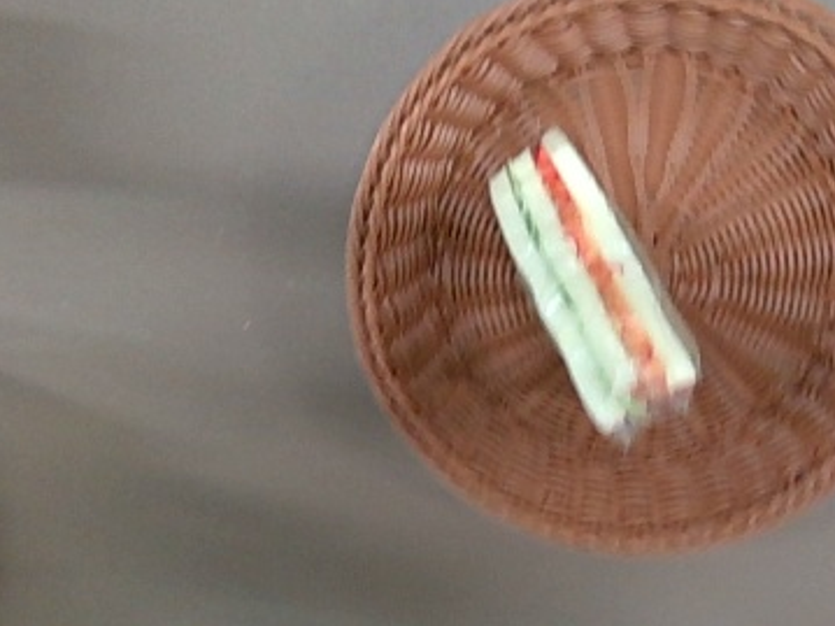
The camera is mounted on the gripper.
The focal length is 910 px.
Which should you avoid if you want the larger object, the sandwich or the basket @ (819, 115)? the sandwich
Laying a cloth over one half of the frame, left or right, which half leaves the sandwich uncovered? left
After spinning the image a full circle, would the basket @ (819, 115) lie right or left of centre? right
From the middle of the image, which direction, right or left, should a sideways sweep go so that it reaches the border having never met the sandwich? left
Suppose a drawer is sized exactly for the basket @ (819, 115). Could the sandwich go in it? yes
